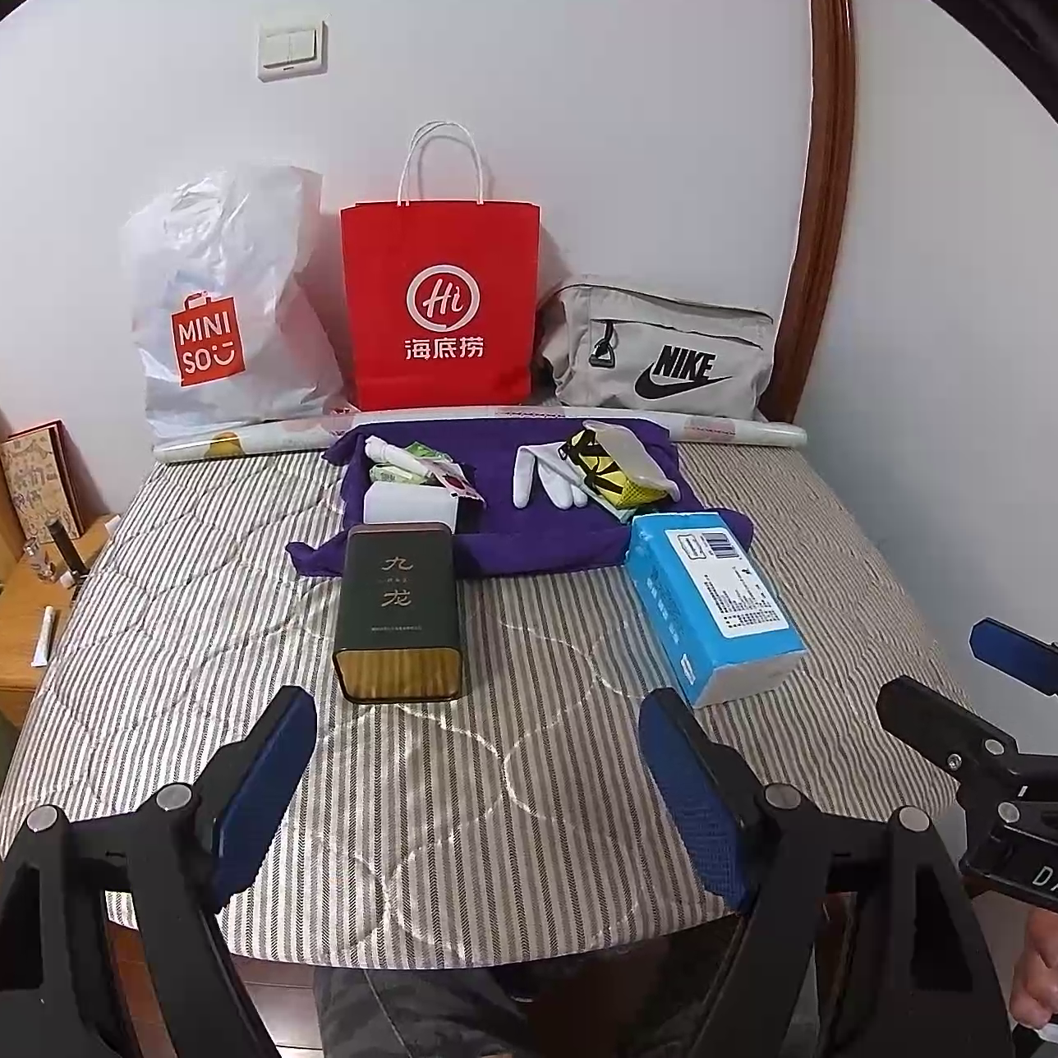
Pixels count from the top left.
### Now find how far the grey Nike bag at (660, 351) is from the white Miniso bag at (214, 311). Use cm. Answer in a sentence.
The distance separating the white Miniso bag at (214, 311) and the grey Nike bag at (660, 351) is roughly 53.5 centimeters.

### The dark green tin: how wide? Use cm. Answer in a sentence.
Side to side, the width of the dark green tin is about 7.8 centimeters.

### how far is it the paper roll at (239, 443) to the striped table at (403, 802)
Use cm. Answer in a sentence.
The paper roll and the striped table are 44.7 centimeters apart.

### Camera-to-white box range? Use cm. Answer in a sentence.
The distance from the camera to the white box is 43.0 centimeters.

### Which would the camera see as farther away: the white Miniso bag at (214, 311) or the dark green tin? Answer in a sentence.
Out of the white Miniso bag at (214, 311) and the dark green tin, the one further from the camera is the white Miniso bag.

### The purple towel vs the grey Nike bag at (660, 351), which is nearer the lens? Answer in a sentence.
Out of the purple towel and the grey Nike bag at (660, 351), closest to the camera is the purple towel.

